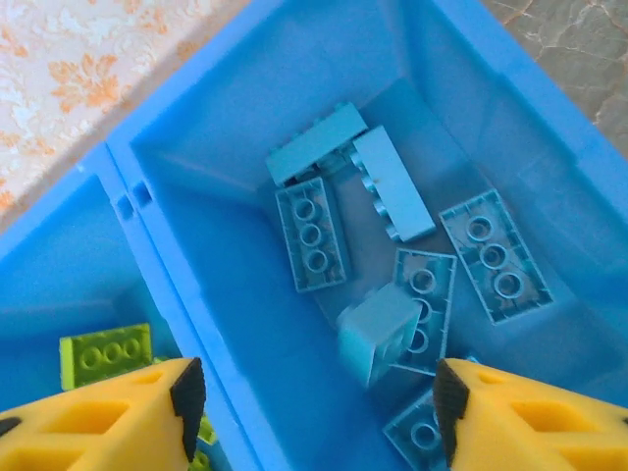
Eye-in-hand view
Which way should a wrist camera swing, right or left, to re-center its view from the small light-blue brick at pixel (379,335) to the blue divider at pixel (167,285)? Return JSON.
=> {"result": "left"}
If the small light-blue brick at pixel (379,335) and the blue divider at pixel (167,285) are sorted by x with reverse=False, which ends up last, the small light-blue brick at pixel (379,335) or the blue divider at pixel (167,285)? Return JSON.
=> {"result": "the small light-blue brick"}
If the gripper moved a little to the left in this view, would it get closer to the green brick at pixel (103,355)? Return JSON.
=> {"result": "yes"}
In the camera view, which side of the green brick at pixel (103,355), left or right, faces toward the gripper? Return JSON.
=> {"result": "right"}
